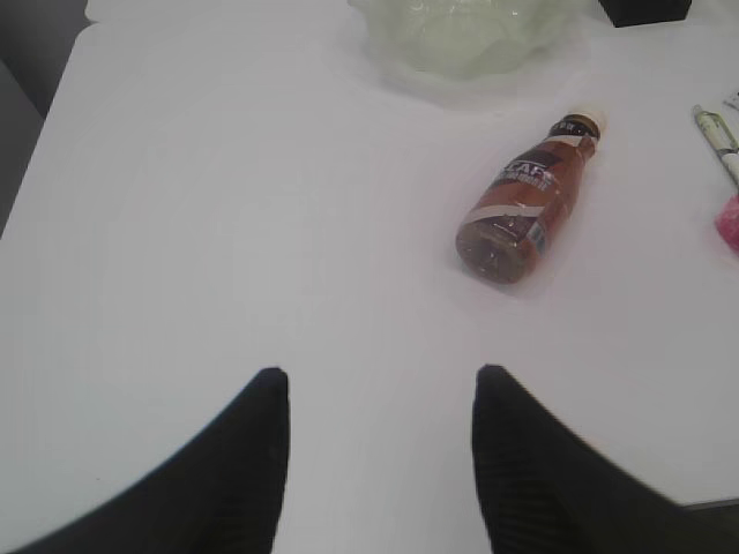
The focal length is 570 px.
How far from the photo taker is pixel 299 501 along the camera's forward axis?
328 millimetres

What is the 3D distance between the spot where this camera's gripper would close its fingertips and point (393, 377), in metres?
0.253

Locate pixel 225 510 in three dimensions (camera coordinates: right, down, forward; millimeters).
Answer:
(-19, 33, 75)

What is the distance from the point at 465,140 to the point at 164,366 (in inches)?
11.91

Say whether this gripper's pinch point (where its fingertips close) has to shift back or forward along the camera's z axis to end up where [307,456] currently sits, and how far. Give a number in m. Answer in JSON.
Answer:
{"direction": "forward", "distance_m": 0.222}

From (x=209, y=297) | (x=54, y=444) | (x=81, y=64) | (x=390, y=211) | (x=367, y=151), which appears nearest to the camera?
(x=54, y=444)

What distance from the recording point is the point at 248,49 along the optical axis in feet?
1.945

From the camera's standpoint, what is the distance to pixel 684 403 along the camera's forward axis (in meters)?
0.347

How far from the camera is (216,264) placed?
1.413ft

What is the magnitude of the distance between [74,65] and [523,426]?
2.112ft

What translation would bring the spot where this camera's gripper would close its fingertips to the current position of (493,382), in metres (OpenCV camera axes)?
(0.021, -0.008, -0.012)

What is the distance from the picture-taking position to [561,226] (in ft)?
1.319

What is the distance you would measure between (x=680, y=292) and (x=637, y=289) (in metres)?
0.027

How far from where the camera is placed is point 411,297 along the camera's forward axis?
0.403m

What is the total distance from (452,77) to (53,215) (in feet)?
1.215

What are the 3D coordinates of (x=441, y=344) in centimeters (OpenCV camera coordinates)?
(4.7, 5.8, 38.0)

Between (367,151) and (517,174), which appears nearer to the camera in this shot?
(517,174)

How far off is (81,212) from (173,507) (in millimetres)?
459

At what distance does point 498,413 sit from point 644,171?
423mm

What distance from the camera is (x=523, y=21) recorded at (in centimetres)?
58.1

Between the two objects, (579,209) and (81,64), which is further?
(81,64)

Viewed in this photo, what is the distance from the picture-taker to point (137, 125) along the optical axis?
532mm

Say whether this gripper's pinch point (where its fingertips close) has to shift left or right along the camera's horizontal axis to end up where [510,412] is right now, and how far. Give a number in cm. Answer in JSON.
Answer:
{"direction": "right", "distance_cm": 2.1}

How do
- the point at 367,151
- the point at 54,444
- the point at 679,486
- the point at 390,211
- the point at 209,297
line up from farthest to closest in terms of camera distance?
the point at 367,151 > the point at 390,211 > the point at 209,297 > the point at 54,444 > the point at 679,486

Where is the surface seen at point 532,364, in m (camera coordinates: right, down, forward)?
(0.104, 0.068, 0.368)

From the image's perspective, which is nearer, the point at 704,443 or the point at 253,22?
the point at 704,443

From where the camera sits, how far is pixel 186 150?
50.8cm
